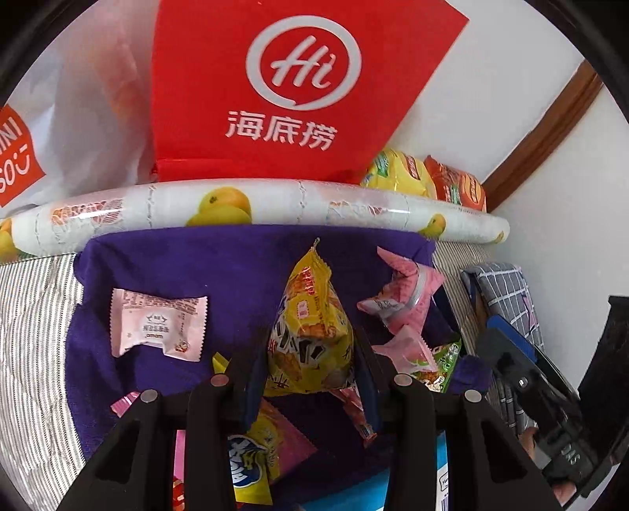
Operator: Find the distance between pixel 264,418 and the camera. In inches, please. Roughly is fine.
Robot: 4 inches.
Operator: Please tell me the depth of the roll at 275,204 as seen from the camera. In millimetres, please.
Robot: 184 millimetres.
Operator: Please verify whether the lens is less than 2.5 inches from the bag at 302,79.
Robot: Nope.
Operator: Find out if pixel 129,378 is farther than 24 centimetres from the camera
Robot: Nope.
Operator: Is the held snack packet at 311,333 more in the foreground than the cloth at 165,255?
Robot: Yep.
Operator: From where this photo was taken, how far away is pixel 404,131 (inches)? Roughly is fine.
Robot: 13 inches.
